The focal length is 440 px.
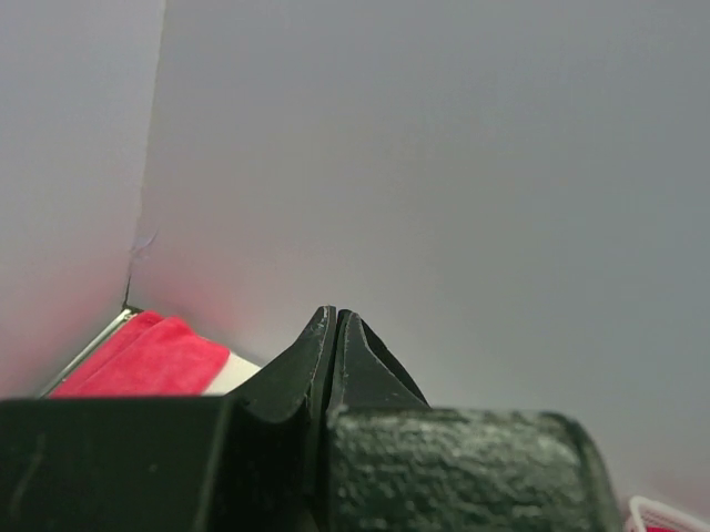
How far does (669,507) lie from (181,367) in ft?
2.88

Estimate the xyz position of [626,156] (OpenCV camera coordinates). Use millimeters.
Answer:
(296, -124, 467)

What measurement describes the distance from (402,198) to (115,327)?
534 mm

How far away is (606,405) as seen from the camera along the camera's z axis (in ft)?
2.19

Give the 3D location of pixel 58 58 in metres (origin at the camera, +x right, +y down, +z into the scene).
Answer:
(-0.253, -0.183, 0.371)

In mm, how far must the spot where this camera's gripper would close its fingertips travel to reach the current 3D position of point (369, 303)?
504

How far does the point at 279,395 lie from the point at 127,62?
50.9 centimetres

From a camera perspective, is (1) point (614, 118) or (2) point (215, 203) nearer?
(1) point (614, 118)

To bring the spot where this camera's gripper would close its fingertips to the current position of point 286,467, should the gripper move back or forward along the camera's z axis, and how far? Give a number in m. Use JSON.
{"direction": "back", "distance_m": 0.097}

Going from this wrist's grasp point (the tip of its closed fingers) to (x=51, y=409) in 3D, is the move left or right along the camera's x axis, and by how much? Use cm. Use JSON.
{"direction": "left", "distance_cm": 1.8}

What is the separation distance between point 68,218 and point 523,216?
0.53 metres

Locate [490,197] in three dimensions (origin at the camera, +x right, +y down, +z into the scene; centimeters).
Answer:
(16.7, -8.8, 52.5)

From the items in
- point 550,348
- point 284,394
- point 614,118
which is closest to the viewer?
point 284,394

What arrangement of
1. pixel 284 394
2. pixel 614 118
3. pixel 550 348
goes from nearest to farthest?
pixel 284 394 < pixel 614 118 < pixel 550 348

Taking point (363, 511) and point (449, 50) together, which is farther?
point (449, 50)

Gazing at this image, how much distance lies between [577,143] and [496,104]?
99mm

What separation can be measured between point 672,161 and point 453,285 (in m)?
0.28

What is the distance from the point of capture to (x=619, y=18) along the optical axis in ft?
1.32

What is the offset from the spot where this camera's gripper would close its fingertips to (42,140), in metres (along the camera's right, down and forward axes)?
(-0.282, -0.138, 0.249)

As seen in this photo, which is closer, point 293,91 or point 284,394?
point 284,394

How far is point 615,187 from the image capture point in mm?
488

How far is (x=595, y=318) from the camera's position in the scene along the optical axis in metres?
0.59

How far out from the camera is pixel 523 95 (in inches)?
17.92

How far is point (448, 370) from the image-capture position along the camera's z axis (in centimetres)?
69.4

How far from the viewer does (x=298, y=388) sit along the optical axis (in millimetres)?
82

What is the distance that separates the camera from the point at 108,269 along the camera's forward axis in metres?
0.64

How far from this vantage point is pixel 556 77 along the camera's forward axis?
43.8 centimetres
